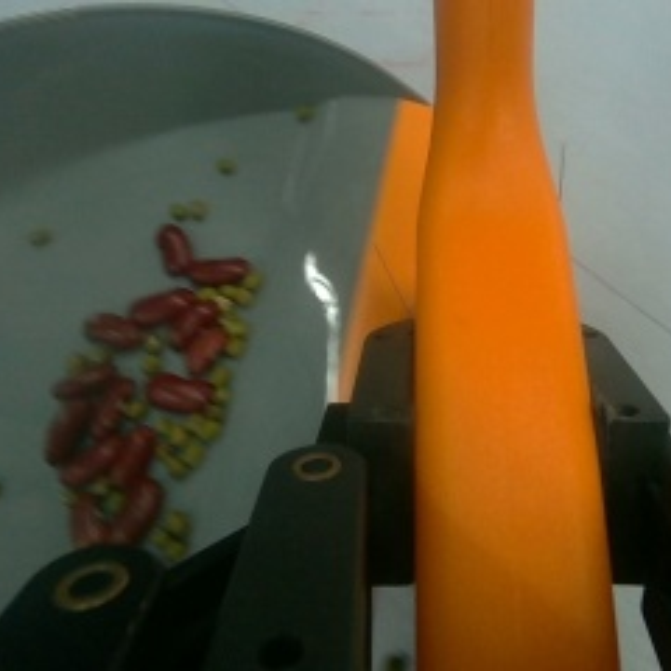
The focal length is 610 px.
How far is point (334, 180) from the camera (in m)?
0.174
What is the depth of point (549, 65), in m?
0.187
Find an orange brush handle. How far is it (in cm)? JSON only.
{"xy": [513, 549], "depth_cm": 7.0}
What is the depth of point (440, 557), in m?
0.071
